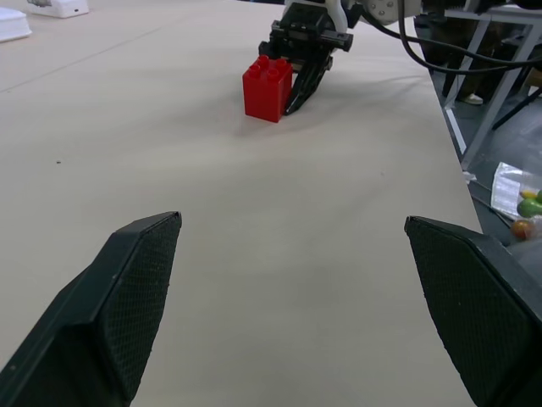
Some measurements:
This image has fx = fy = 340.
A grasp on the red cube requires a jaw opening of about 4 centimetres.
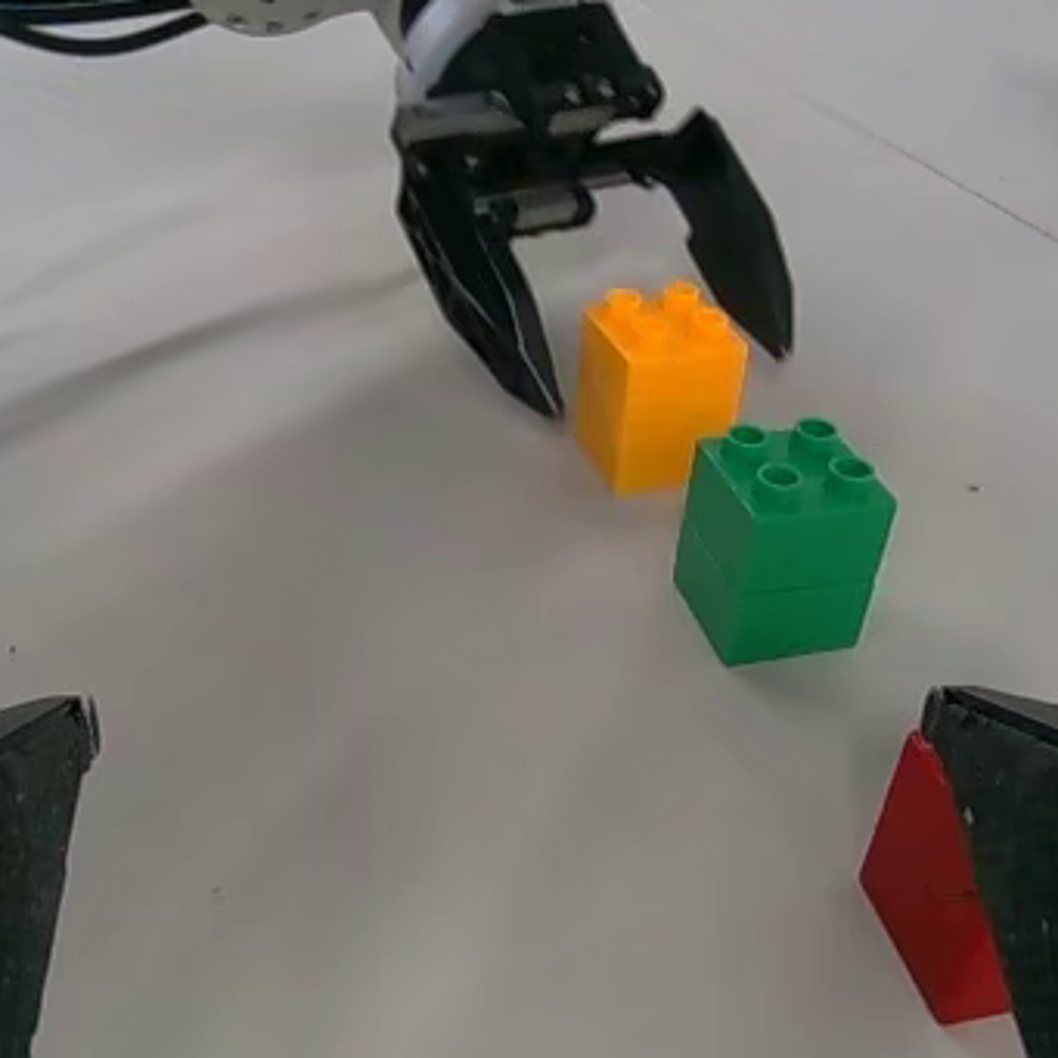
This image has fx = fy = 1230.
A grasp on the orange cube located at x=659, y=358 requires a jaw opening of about 4 centimetres.
